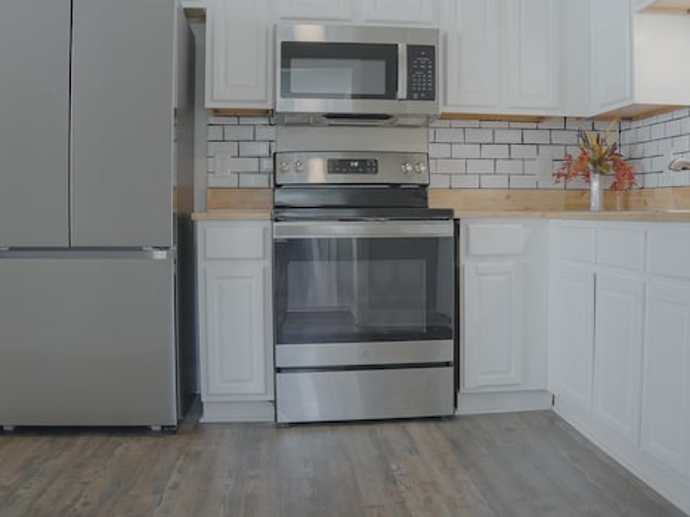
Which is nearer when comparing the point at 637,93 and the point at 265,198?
the point at 637,93

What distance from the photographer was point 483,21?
11.1 ft

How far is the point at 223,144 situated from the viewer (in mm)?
3579

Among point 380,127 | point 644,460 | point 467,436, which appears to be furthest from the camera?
point 380,127

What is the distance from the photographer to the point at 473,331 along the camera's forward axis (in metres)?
3.10

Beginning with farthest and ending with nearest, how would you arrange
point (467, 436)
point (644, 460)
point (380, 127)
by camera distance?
point (380, 127), point (467, 436), point (644, 460)

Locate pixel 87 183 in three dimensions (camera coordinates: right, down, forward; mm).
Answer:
(-1018, -296, 2910)

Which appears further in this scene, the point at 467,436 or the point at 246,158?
the point at 246,158

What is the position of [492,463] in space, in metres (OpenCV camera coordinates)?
(0.53, 0.73, 2.51)

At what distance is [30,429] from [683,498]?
8.19 ft

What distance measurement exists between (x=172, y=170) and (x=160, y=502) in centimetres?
131

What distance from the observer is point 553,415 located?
310 centimetres

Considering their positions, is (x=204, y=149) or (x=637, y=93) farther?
(x=204, y=149)

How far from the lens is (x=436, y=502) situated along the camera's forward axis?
215cm

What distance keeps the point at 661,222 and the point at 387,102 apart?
1469 millimetres

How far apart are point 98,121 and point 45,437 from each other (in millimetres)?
1281

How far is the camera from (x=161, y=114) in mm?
2918

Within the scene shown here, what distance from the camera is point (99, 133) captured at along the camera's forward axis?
114 inches

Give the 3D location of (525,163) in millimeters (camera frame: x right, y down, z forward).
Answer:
(951, -503, 3697)

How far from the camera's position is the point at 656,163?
333cm

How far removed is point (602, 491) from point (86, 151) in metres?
2.29

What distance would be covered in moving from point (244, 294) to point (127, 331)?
0.48 meters

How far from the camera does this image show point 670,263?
6.90 ft
